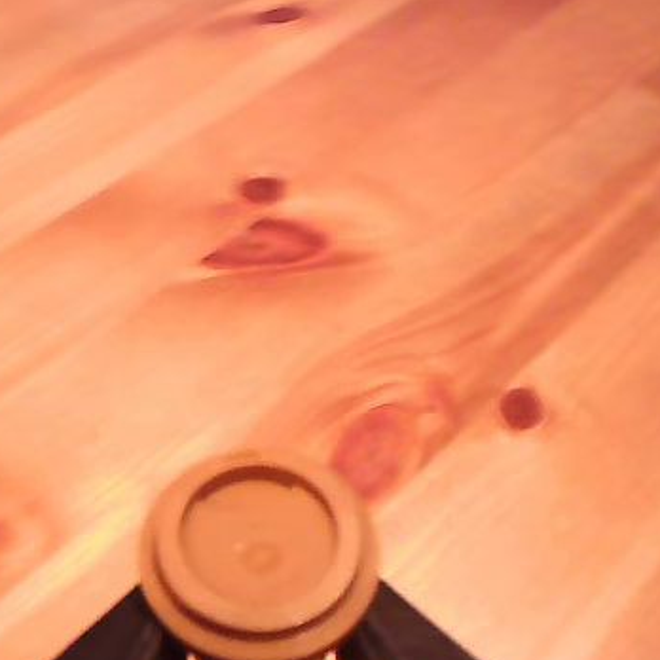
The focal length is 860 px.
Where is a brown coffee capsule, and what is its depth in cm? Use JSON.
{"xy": [260, 558], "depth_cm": 10.7}
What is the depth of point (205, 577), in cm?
10.5
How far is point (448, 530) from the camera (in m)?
0.197
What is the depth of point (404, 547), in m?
0.195
